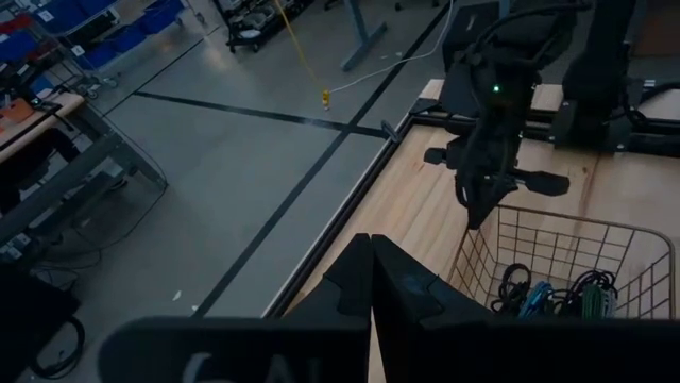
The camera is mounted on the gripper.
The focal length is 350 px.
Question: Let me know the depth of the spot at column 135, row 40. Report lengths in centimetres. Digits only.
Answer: 508.9

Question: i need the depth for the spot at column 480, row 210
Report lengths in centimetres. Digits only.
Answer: 46.7

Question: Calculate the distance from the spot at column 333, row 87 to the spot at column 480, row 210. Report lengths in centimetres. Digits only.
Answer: 275.6

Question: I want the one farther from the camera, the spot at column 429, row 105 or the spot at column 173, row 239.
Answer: spot at column 173, row 239

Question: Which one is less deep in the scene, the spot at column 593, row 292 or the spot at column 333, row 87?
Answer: spot at column 593, row 292

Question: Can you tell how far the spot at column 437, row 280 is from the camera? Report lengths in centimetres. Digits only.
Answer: 7.5

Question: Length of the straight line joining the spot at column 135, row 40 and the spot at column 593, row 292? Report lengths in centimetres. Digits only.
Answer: 625.6

